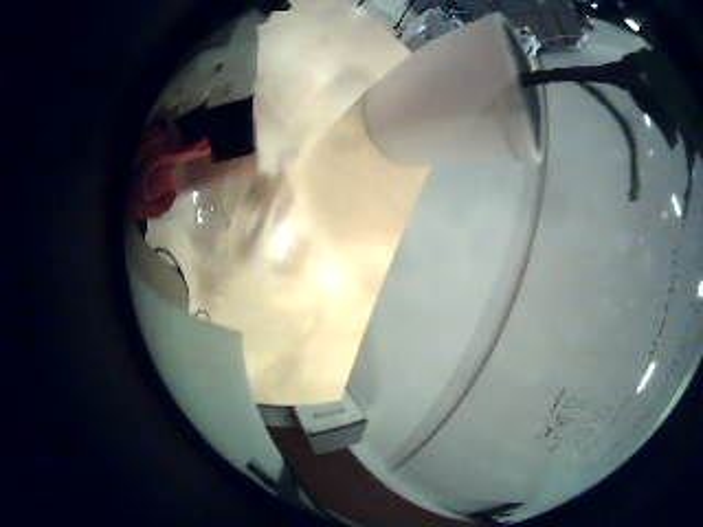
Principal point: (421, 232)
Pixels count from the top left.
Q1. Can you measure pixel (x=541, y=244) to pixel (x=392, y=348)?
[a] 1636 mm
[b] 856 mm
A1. b

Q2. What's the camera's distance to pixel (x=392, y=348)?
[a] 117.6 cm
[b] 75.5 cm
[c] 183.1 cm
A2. b

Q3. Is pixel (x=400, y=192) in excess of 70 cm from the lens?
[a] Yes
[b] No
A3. b

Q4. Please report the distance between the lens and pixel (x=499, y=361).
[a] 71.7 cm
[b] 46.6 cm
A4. b

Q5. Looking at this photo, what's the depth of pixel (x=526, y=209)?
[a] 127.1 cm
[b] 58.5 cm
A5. b

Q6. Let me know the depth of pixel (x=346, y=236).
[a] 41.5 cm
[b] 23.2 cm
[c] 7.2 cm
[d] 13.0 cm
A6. b

